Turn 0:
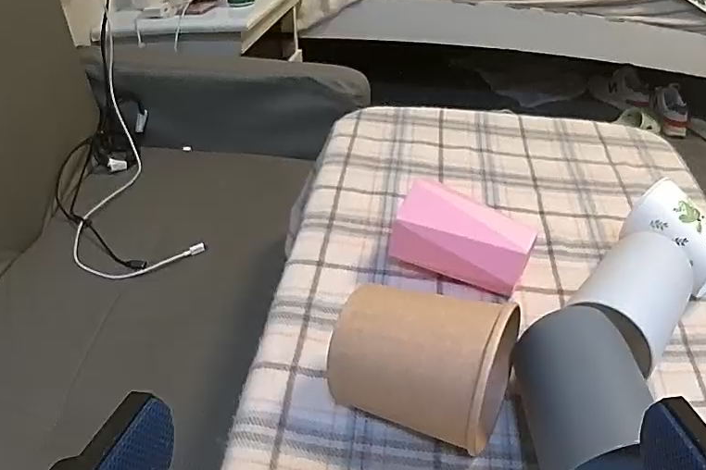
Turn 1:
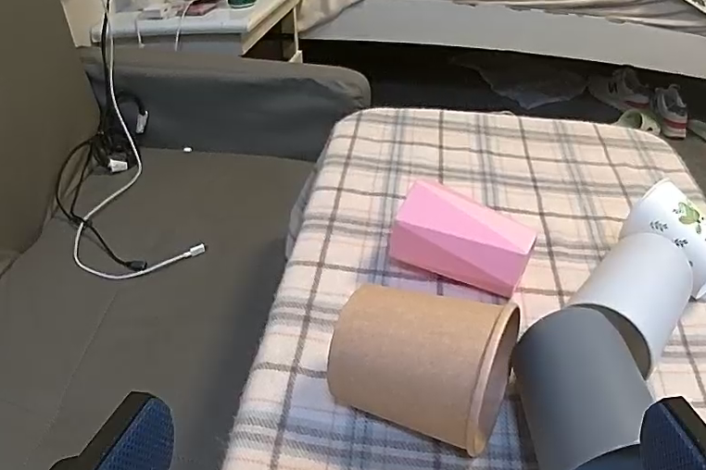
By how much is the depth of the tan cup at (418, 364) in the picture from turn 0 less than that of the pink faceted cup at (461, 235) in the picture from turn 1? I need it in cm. 11.8 cm.
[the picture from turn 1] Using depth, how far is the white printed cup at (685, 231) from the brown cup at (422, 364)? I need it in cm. 25.0 cm.
